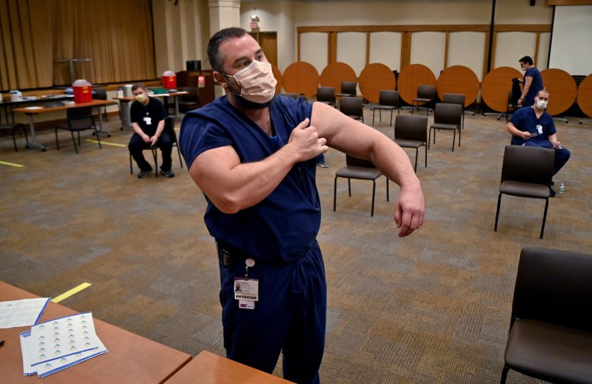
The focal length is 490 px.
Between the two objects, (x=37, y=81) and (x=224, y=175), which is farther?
(x=37, y=81)

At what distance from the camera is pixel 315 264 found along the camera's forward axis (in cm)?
172

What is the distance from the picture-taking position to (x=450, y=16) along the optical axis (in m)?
12.5

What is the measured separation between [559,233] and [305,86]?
958 cm

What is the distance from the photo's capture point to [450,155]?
758 cm

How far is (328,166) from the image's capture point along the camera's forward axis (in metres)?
7.06

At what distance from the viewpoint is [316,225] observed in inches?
65.1

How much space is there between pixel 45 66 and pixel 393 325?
9999 mm

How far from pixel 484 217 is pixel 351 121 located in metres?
3.69

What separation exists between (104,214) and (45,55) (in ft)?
22.6

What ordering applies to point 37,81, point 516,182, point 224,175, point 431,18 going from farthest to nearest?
point 431,18 > point 37,81 > point 516,182 > point 224,175

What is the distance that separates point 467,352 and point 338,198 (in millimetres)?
2928

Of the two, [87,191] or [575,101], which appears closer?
[87,191]

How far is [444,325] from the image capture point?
304 centimetres

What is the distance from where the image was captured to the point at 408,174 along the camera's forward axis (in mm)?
1527

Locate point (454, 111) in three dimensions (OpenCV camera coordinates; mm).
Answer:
(2456, -1253, 7500)

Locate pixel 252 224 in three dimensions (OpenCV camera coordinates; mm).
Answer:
(-137, 101, 1531)

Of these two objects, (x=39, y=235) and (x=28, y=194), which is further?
(x=28, y=194)

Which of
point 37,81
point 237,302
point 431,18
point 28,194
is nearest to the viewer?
point 237,302

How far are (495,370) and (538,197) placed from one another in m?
2.14

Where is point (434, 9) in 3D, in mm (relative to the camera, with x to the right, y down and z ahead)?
(3593, -4754, 12602)

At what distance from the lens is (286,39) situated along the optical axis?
1420 cm

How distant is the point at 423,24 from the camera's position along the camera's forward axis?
1277 cm
